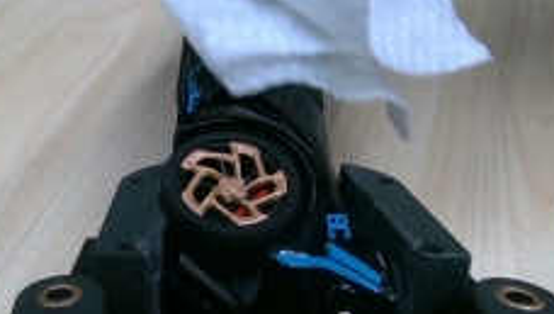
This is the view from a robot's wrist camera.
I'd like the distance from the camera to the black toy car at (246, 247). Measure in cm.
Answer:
7.9 centimeters.
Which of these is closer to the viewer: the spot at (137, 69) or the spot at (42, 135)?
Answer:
The spot at (42, 135).
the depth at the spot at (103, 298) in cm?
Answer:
6.5 centimeters.
